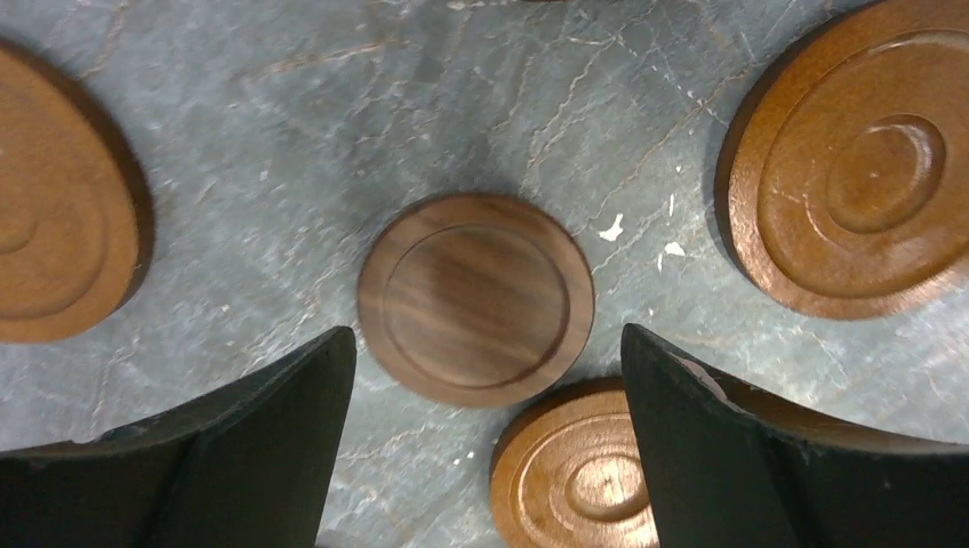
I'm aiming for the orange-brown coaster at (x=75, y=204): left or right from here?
left
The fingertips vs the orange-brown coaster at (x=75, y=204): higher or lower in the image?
lower
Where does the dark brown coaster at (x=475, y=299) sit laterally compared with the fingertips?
0.4 cm left
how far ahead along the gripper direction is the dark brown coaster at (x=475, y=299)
around 3.0 cm
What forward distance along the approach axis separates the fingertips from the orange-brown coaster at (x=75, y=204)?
around 4.5 cm
